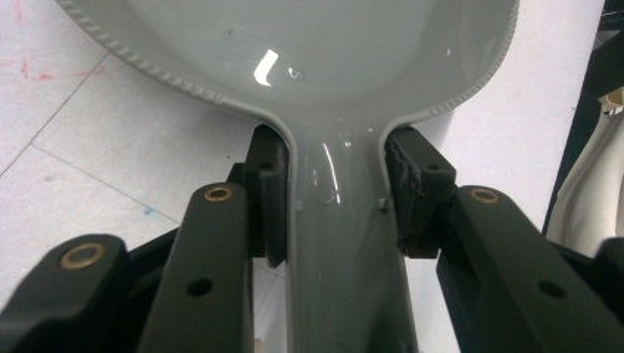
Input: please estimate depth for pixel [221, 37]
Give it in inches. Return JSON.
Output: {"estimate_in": 4}
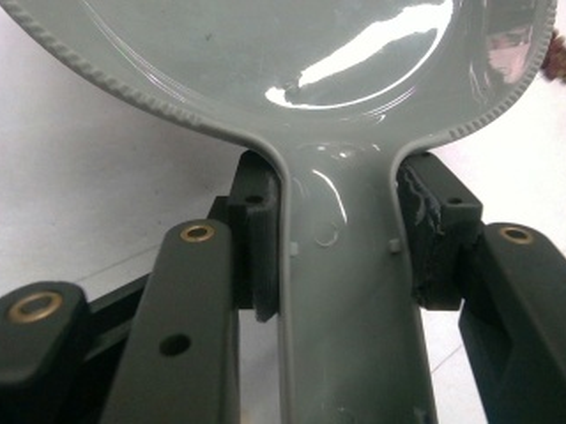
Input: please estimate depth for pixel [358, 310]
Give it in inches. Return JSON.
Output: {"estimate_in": 3}
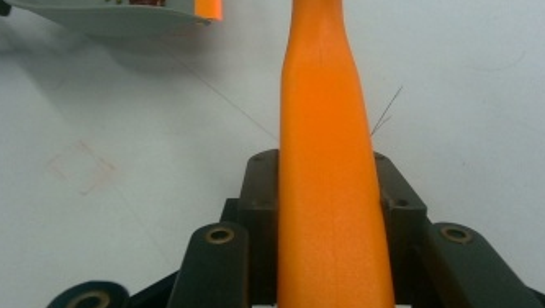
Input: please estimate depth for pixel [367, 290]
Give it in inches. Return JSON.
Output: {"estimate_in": 3}
